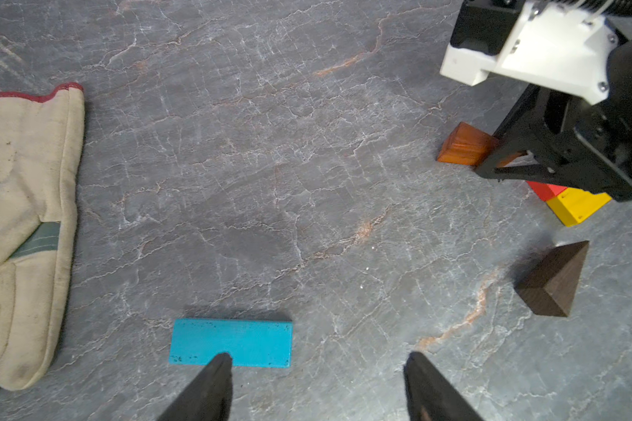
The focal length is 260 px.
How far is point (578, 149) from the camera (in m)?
0.155
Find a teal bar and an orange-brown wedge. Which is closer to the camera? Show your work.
Teal bar: pixel (231, 341), depth ≈ 19.5 cm
Orange-brown wedge: pixel (464, 144), depth ≈ 23.2 cm
Compare the depths: 19.5 < 23.2
Answer: teal bar
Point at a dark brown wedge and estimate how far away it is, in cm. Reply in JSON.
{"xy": [551, 279], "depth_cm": 20.0}
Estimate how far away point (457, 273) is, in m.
0.228
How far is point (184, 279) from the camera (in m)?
0.219
